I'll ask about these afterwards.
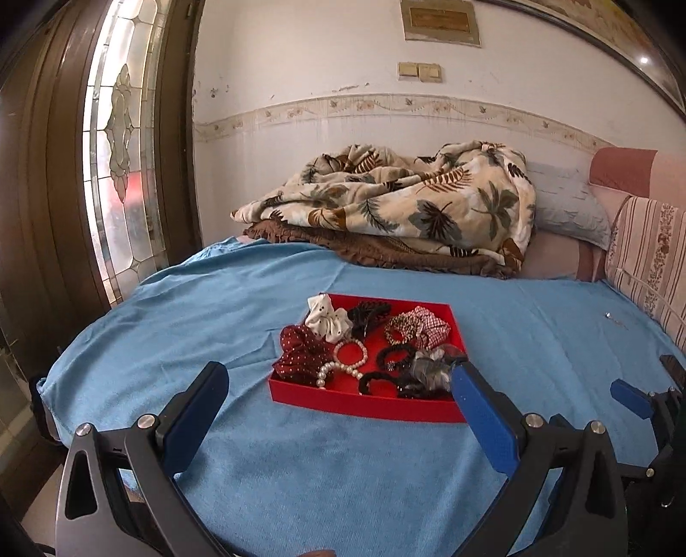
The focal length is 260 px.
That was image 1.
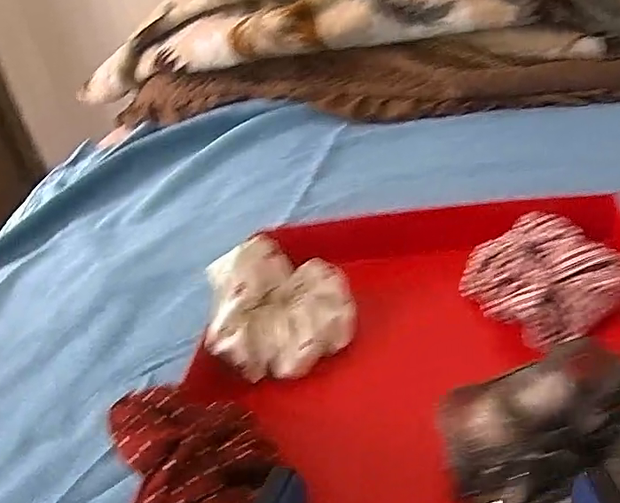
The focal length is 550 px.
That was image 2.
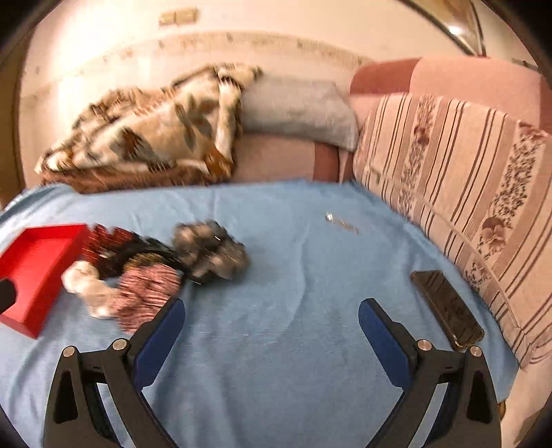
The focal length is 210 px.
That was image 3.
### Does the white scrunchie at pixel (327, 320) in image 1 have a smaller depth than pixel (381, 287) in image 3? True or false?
false

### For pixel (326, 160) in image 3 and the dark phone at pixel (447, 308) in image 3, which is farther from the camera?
pixel (326, 160) in image 3

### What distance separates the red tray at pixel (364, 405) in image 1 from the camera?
25.8 cm

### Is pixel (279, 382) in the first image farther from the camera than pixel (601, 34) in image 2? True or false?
false

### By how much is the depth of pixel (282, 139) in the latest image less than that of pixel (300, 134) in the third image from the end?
37.2 cm

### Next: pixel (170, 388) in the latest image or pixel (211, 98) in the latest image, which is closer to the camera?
pixel (170, 388) in the latest image

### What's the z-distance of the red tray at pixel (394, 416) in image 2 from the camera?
24.5 cm

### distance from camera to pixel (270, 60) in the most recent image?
64.8 cm

